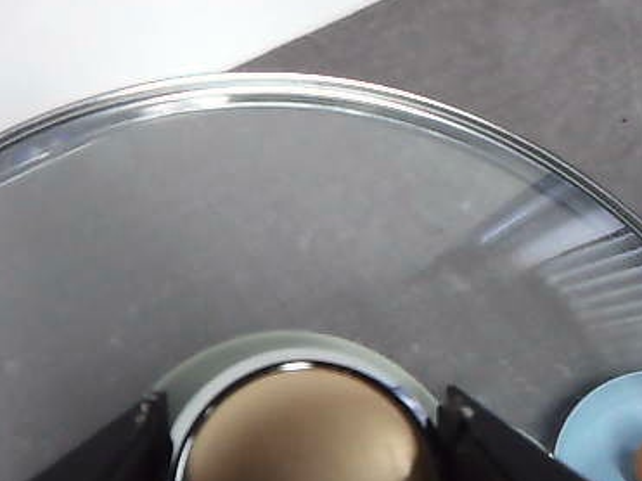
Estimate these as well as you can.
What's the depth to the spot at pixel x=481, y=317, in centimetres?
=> 64.0 cm
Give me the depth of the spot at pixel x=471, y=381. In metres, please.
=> 0.609 m
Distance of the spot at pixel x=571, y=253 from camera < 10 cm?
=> Nope
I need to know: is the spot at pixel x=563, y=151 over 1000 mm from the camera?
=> Nope
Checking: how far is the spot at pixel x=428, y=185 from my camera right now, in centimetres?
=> 60.4 cm
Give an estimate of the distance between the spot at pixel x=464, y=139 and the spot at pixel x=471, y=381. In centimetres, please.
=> 44.1 cm
